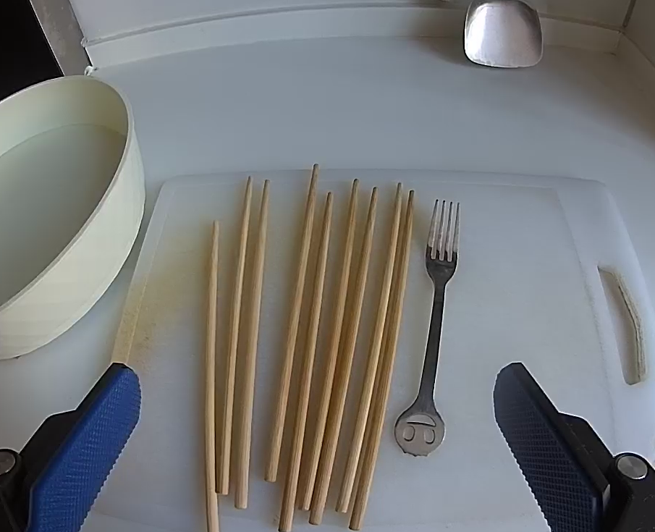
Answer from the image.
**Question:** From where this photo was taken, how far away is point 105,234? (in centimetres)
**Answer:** About 27.5 centimetres.

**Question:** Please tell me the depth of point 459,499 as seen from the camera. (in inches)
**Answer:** About 8.6 inches.

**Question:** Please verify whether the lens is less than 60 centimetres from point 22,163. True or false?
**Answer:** True.

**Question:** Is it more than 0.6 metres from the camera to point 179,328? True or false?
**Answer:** False.

